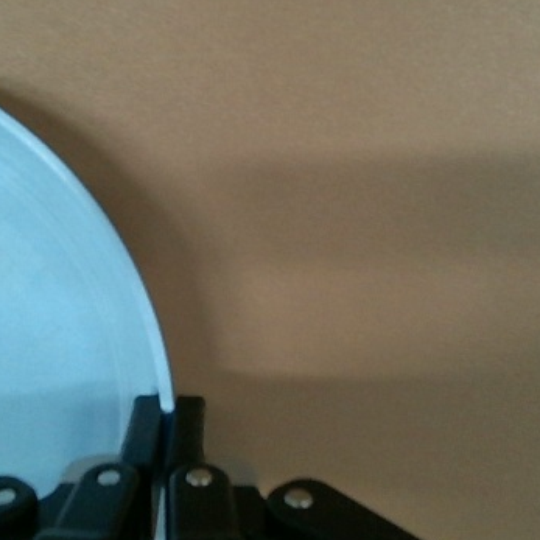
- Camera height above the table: 17.1 centimetres
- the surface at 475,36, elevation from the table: 0.0 centimetres
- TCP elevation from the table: 1.7 centimetres
